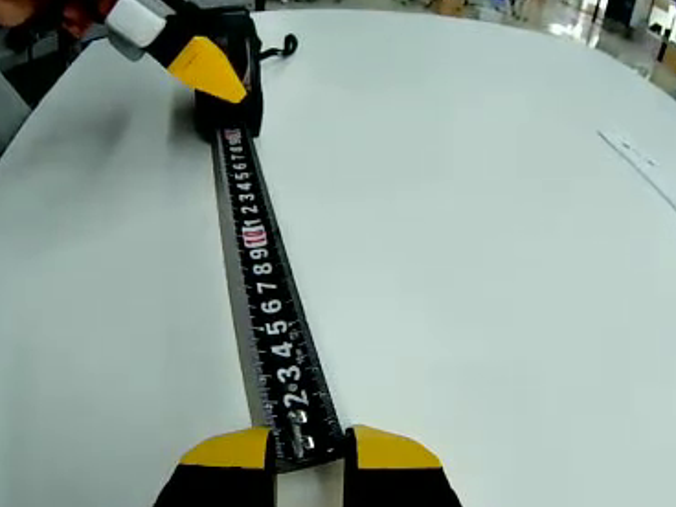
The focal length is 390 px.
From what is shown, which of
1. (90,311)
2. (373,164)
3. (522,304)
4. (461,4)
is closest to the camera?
(90,311)

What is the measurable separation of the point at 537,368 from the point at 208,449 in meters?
0.138

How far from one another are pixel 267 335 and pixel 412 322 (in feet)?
0.208

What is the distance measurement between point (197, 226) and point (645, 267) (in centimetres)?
28.1

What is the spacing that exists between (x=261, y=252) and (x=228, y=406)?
0.235 feet

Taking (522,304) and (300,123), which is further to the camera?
(300,123)

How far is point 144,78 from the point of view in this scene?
1.135 feet

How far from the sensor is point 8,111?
0.273 m

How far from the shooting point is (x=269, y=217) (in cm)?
19.3

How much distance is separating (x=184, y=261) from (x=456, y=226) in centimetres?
14.5

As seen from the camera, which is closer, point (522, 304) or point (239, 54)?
point (522, 304)

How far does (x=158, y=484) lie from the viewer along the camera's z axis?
11.0cm

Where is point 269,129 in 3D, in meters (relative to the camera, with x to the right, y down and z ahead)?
(-0.050, -0.091, 0.271)

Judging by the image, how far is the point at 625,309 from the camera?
0.577 ft

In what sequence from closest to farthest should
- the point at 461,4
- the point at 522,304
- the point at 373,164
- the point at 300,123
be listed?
1. the point at 522,304
2. the point at 373,164
3. the point at 300,123
4. the point at 461,4

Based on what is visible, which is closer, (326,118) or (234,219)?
(234,219)

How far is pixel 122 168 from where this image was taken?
23.3 cm

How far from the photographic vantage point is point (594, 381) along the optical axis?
14.8 centimetres

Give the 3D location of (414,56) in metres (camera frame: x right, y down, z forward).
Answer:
(0.092, -0.229, 0.408)

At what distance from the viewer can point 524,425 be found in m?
0.135

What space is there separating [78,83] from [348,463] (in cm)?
46.9

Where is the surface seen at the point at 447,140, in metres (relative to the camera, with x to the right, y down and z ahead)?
(0.082, -0.083, 0.272)

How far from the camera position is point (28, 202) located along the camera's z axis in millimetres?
203
